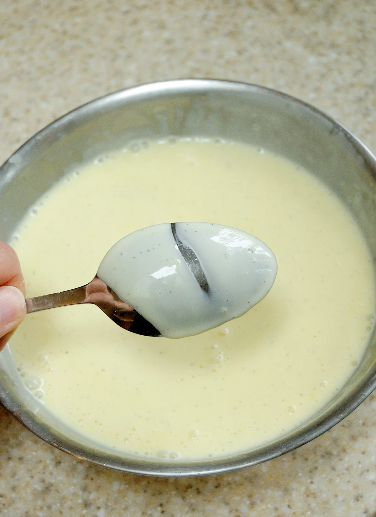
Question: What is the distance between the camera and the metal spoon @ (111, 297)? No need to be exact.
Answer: Looks like 13in.

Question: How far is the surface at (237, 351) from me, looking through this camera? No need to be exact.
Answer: Approximately 14in.

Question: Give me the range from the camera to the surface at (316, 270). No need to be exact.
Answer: Somewhere near 14in.

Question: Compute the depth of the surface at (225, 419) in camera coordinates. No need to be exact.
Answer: Looks like 13in.

